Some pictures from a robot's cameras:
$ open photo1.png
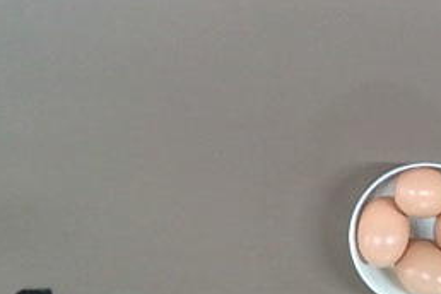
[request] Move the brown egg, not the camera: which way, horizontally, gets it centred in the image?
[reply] Left
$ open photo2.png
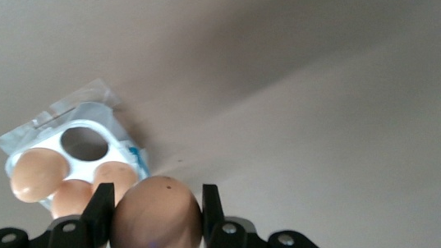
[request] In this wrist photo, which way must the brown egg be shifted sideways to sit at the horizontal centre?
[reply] Right
